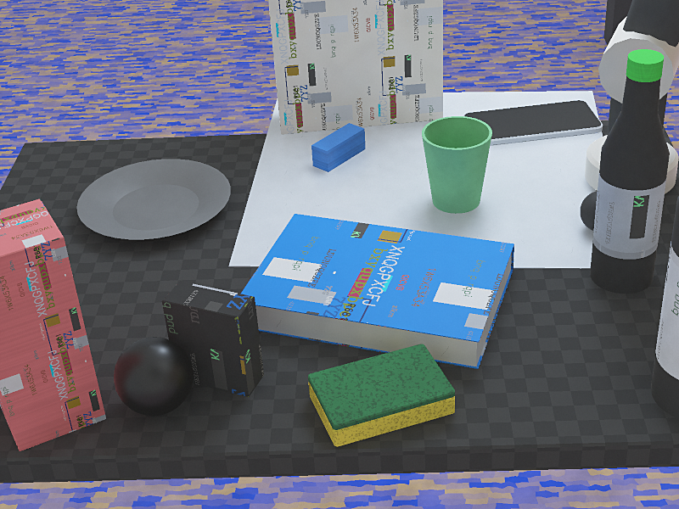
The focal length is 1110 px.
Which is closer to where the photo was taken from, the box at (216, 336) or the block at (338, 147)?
The box.
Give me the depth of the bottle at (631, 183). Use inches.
38.8 inches.
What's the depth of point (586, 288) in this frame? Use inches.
41.9 inches.
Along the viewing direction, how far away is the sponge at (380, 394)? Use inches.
36.1 inches.
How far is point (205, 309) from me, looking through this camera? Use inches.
36.3 inches.
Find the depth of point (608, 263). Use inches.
41.0 inches.
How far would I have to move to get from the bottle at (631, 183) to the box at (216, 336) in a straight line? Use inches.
15.4 inches.
